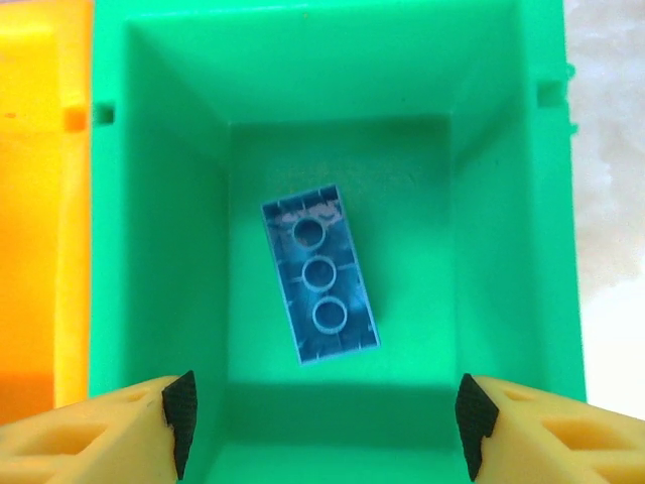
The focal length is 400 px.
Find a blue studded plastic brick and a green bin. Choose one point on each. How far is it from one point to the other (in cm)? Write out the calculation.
Blue studded plastic brick: pixel (309, 237), depth ≈ 15.3 cm
Green bin: pixel (426, 106), depth ≈ 15.8 cm
Difference across the image ≈ 7.0 cm
Depth difference = 15.8 - 15.3 = 0.5 cm
Total distance = √(difference across the image² + depth difference²) = √(7.0² + 0.5²) = 7.0 cm
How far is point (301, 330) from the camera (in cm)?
15.1
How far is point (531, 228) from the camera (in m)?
0.093
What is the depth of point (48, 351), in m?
0.186
